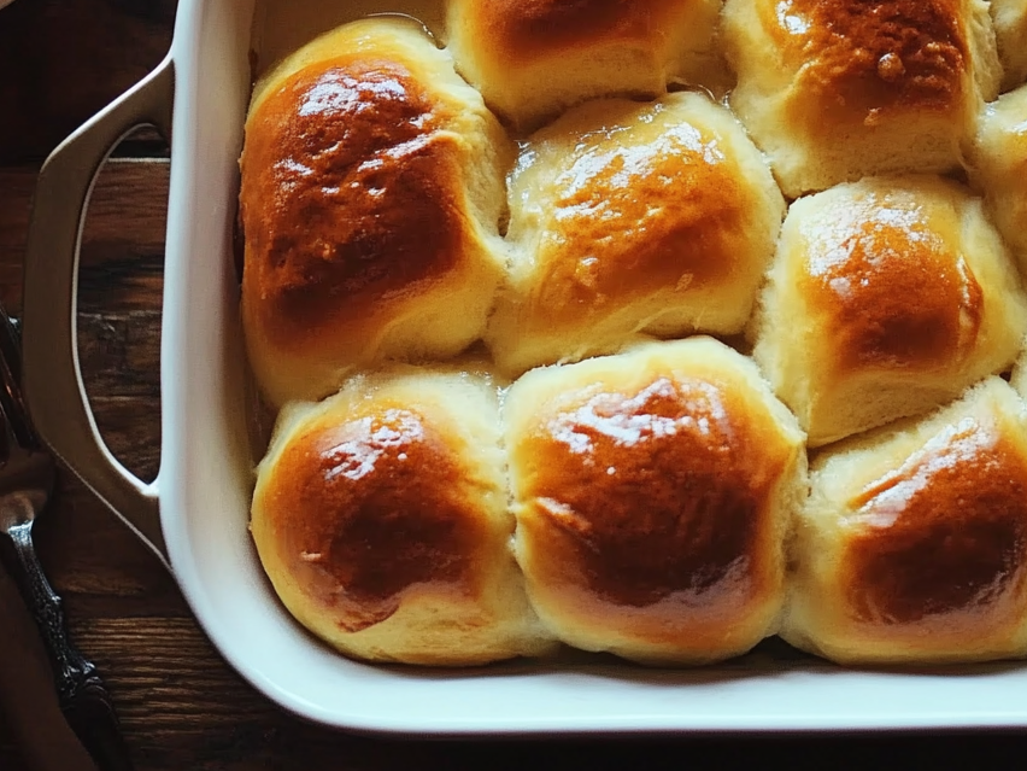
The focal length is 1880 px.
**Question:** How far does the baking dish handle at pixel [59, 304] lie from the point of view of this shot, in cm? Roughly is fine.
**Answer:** The range from the camera to the baking dish handle at pixel [59, 304] is 42 cm.

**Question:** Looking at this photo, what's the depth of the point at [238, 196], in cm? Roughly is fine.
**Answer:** The camera sees the point at [238, 196] at a depth of 45 cm.

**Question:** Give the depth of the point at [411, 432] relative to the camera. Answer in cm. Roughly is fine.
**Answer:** The point at [411, 432] lies at roughly 42 cm from the camera.

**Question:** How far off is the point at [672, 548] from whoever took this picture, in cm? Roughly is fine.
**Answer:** The distance between the lens and the point at [672, 548] is 40 cm.

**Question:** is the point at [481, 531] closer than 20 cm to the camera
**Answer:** No.

